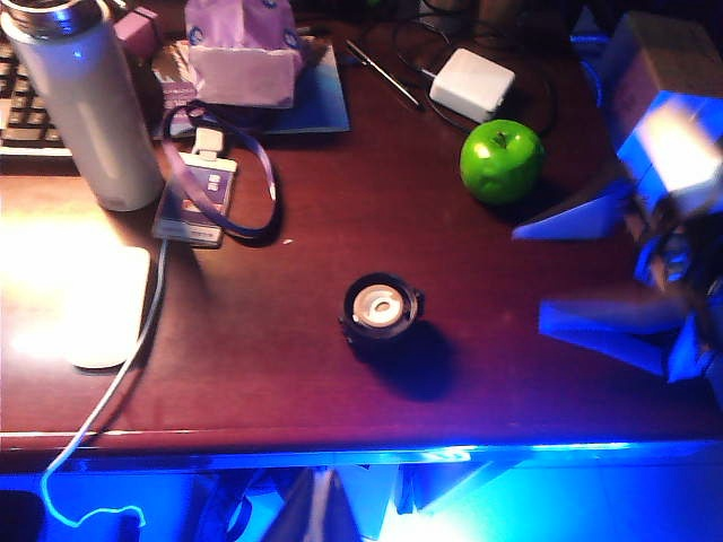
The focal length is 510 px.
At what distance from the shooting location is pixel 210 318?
1.448 ft

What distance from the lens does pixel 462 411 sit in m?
0.42

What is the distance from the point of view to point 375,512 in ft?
3.19

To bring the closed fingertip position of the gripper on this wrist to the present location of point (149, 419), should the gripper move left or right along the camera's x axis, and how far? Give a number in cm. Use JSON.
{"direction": "left", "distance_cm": 16.0}

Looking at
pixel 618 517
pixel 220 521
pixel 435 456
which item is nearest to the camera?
pixel 435 456

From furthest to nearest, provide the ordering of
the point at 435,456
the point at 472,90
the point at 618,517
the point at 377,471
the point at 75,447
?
the point at 618,517 → the point at 377,471 → the point at 472,90 → the point at 435,456 → the point at 75,447

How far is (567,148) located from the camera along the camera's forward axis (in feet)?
1.98

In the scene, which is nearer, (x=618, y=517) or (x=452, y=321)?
(x=452, y=321)

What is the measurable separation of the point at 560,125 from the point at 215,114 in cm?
40.2

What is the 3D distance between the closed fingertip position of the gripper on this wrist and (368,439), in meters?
0.32

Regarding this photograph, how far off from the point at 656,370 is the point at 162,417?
0.35 m

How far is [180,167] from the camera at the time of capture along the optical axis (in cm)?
50.9

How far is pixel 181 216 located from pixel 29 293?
13.9 centimetres

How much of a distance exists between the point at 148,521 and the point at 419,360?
85.2 centimetres

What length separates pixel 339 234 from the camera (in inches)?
19.79

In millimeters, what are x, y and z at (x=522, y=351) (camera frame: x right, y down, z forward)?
(134, 71, 457)

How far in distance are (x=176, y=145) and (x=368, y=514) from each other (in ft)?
2.48

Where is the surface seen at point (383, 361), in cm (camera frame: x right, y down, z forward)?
(1.1, 7.7, 43.8)

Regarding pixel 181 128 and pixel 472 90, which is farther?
pixel 472 90

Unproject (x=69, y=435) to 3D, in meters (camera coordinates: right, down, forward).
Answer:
(-0.223, 0.121, 0.381)

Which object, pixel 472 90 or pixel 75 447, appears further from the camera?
pixel 472 90

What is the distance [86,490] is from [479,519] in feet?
2.67

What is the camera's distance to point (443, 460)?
17.12 inches

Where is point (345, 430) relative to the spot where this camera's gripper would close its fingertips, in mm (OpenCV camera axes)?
(-11, 87, 310)

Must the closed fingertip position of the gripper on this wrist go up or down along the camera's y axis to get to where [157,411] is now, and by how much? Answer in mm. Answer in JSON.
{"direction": "down", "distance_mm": 69}

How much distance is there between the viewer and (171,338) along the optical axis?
42.9 centimetres

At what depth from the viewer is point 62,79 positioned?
36.1 centimetres
